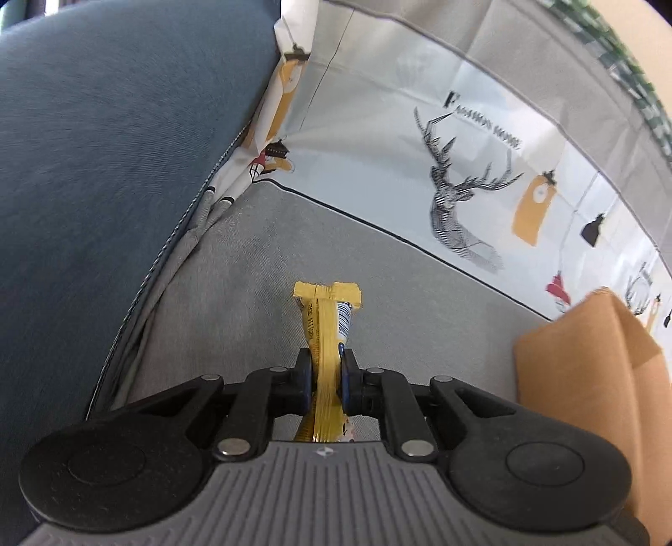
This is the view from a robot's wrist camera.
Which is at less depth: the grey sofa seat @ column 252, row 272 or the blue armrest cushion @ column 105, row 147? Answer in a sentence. Between the grey sofa seat @ column 252, row 272 and the blue armrest cushion @ column 105, row 147, the one more in the foreground is the blue armrest cushion.
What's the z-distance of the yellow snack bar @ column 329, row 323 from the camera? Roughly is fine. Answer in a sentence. The yellow snack bar @ column 329, row 323 sits 15 cm from the camera.
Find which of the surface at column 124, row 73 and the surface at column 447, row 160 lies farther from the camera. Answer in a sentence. As for the surface at column 124, row 73 and the surface at column 447, row 160, the farther away is the surface at column 447, row 160.
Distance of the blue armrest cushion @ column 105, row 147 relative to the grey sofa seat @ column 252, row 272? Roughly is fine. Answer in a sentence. distance from the grey sofa seat @ column 252, row 272 to the blue armrest cushion @ column 105, row 147 is roughly 16 cm
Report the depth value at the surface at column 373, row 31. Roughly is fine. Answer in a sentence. The camera's distance to the surface at column 373, row 31 comes out to 29 cm.
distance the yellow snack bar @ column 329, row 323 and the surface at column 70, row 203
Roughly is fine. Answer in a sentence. The direct distance between the yellow snack bar @ column 329, row 323 and the surface at column 70, row 203 works out to 12 cm.
